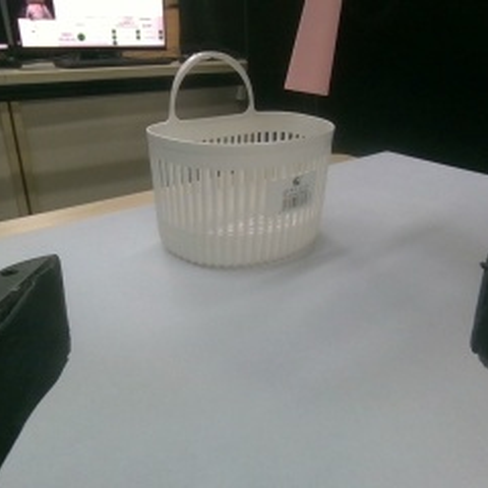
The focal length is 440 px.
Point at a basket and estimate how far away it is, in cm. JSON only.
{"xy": [238, 165], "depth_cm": 30.8}
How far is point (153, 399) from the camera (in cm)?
22.5
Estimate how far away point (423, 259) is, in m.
0.368
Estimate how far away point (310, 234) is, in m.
0.373
